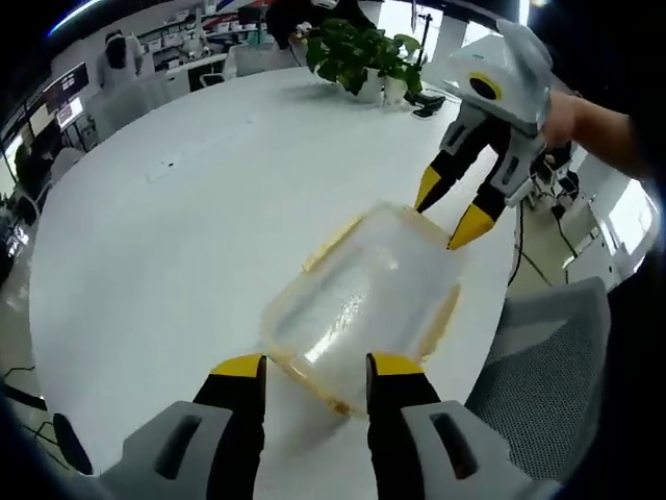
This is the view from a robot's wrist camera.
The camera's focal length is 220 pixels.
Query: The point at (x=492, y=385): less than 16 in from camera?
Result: yes
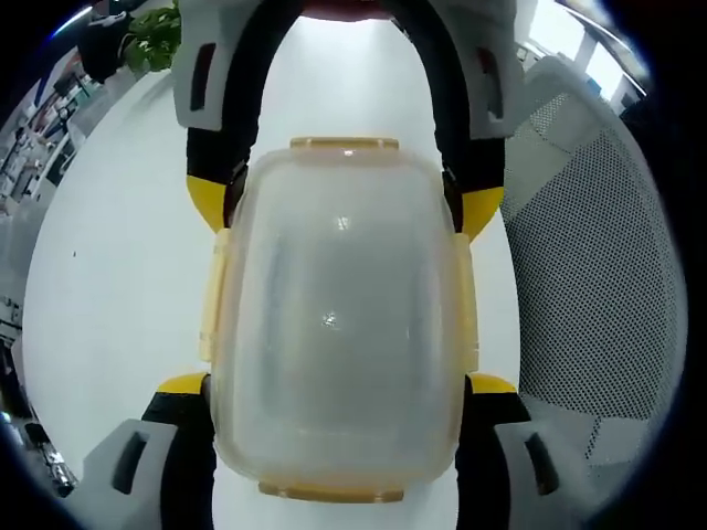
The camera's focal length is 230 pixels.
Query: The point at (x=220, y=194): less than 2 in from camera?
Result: no
